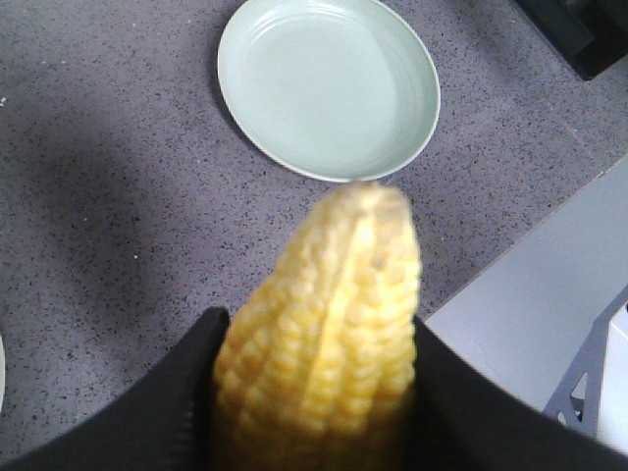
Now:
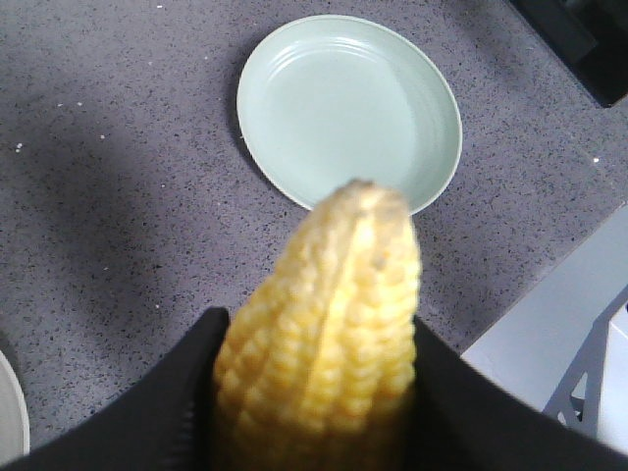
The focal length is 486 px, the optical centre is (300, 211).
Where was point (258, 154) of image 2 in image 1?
[239, 115]
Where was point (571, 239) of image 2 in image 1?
[548, 206]
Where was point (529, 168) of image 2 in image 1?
[508, 136]
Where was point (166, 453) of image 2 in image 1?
on the gripper
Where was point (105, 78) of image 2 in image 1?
[89, 38]
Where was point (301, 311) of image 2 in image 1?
moved
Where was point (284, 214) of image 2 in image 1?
[263, 173]
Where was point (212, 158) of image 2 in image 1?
[193, 117]
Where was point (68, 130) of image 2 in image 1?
[51, 86]
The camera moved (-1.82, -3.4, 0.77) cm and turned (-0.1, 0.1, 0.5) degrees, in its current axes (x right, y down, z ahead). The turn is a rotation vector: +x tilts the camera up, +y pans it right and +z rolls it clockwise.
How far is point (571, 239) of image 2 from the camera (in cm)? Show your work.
Match in image 1: (548, 206)
Lens distortion: small
Without the rotation = (548, 206) rotated by (0.1, -0.1, -0.5) degrees = (547, 203)
Disparity in y = 203 - 239 = -36 px
Pixels from centre = 203 - 211 = -8 px
Depth = (focal length * move down - pixels from centre * move ahead) / disparity = (486 * (-3.4) - (-8) * 0.77) / (-36) = (-1652.4 - (-6.16)) / (-36) = -1646.24 / (-36) = 45.7 cm
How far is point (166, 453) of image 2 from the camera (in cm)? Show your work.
Match in image 1: it moves with the camera, so can't triangulate
Estimated depth: about 6.3 cm
